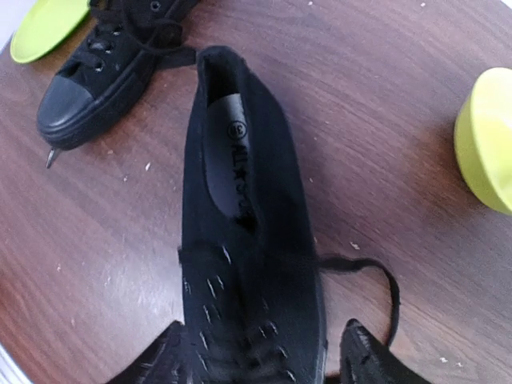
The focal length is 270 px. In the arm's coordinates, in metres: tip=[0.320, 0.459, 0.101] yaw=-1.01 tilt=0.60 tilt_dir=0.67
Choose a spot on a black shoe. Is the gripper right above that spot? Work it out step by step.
Black shoe: pixel (253, 302)
Going straight down, the gripper lands at: (268, 315)
Offset right in the picture ≈ -0.007 m
Offset up in the picture ≈ 0.008 m
Picture right, in the arm's axes = (cos(yaw), sin(yaw)) = (cos(-1.01), sin(-1.01)) = (0.532, -0.847)
Picture up, in the arm's axes = (-sin(yaw), cos(yaw)) = (0.847, 0.532)
Move = offset right × picture right + offset up × picture up = -0.007 × (0.532, -0.847) + 0.008 × (0.847, 0.532) = (0.003, 0.010) m
Target = tip + move = (0.320, 0.459) + (0.003, 0.010) = (0.323, 0.469) m
Length of the move = √(0.003² + 0.010²) = 0.010 m
Lined up (within 0.02 m)? 0.010 < 0.02, so yes
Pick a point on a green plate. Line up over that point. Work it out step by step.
Green plate: pixel (50, 20)
Going straight down, the gripper lands at: (268, 315)
Offset right in the picture ≈ -0.266 m
Offset up in the picture ≈ 0.292 m
Picture right, in the arm's axes = (cos(yaw), sin(yaw)) = (cos(-1.01), sin(-1.01)) = (0.532, -0.847)
Picture up, in the arm's axes = (-sin(yaw), cos(yaw)) = (0.847, 0.532)
Move = offset right × picture right + offset up × picture up = -0.266 × (0.532, -0.847) + 0.292 × (0.847, 0.532) = (0.106, 0.381) m
Target = tip + move = (0.320, 0.459) + (0.106, 0.381) = (0.426, 0.840) m
Length of the move = √(0.106² + 0.381²) = 0.395 m
Lined up before moving (within 0.02 m)? 0.395 ≥ 0.02, so no
